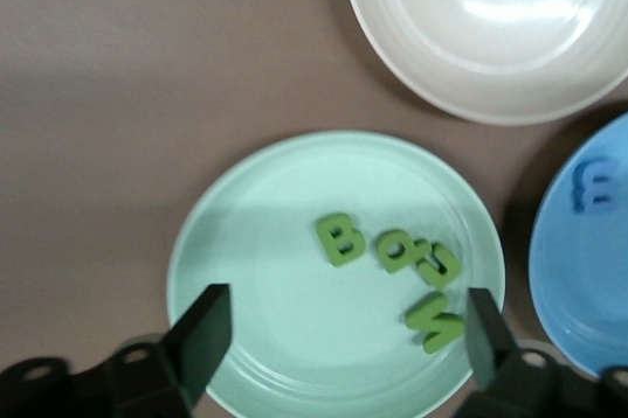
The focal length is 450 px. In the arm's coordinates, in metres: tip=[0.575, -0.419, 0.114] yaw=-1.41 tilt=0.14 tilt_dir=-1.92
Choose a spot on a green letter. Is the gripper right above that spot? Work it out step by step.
Green letter: pixel (344, 243)
Going straight down, the gripper lands at: (338, 219)
Gap right in the image ≈ 0.003 m
Gap up in the image ≈ -0.018 m
Image right, in the arm's axes = (cos(yaw), sin(yaw)) = (cos(-1.41), sin(-1.41)) = (0.160, -0.987)
Image up, in the arm's axes = (-sin(yaw), cos(yaw)) = (0.987, 0.160)
Move = gap right × image right + gap up × image up = 0.003 × (0.160, -0.987) + (-0.018) × (0.987, 0.160) = (-0.017, -0.006) m
New position = tip + move = (0.575, -0.419) + (-0.017, -0.006) = (0.558, -0.425) m
Distance to move = √((-0.017)² + (-0.006)²) = 0.018 m
Lined up (within 0.02 m)? 0.018 < 0.02, so yes
